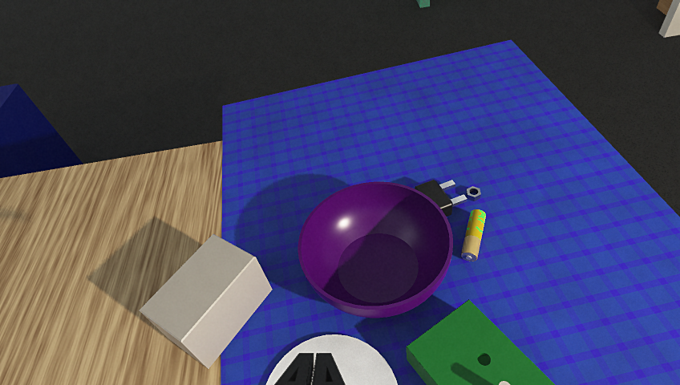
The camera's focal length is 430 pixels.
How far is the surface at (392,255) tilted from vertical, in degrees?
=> 90
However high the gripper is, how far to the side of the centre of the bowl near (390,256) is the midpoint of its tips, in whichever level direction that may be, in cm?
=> 15
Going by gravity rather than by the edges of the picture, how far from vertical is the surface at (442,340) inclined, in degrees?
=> 90
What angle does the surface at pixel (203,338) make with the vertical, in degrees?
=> 0
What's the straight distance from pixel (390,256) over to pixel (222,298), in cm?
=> 15
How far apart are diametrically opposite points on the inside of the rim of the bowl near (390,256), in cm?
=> 12
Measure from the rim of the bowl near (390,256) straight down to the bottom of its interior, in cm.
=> 4
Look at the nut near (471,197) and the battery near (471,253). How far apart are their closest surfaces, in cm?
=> 2
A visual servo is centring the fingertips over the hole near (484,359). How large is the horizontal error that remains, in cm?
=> 10
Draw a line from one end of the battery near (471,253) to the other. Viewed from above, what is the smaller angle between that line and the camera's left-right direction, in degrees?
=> 69
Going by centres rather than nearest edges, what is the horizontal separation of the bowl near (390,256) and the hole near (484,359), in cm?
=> 12
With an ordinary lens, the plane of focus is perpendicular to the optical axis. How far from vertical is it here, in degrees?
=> 47
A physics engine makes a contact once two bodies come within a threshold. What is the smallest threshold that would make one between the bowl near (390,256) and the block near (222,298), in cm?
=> 3
